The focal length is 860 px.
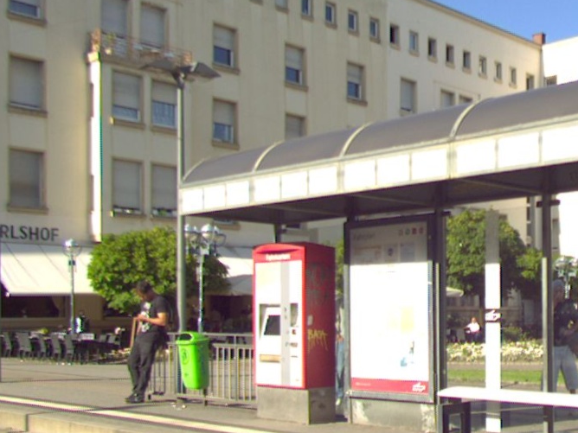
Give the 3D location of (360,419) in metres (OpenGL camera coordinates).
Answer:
(0.77, -2.13, -9.20)

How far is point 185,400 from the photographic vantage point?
481 inches

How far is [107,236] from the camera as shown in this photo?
34640 mm

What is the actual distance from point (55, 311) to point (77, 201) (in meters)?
7.98

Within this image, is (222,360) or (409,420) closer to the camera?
(409,420)

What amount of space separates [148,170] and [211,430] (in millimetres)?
28106

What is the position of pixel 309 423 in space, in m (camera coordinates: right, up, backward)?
(0.21, -2.13, -9.06)

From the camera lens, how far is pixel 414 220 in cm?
876

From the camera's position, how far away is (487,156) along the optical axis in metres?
6.47

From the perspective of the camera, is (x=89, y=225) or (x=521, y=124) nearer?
(x=521, y=124)

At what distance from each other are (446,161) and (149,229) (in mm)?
29873

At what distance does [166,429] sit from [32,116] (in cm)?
2722

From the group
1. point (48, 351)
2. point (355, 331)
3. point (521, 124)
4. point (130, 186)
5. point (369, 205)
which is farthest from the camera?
point (130, 186)

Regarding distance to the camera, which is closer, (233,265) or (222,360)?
(222,360)

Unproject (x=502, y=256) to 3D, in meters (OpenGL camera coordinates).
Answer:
(2.00, -0.35, -7.93)

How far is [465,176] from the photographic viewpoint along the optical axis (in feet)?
22.5

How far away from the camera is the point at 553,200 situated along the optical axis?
24.8 feet

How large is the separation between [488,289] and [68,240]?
24519mm

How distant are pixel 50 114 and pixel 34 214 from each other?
12.3ft

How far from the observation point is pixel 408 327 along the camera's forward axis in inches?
341

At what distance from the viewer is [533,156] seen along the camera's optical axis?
6158 millimetres

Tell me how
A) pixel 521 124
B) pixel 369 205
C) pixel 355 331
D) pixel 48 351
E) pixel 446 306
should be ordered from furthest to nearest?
1. pixel 48 351
2. pixel 355 331
3. pixel 369 205
4. pixel 446 306
5. pixel 521 124

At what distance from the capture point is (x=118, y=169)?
116 feet
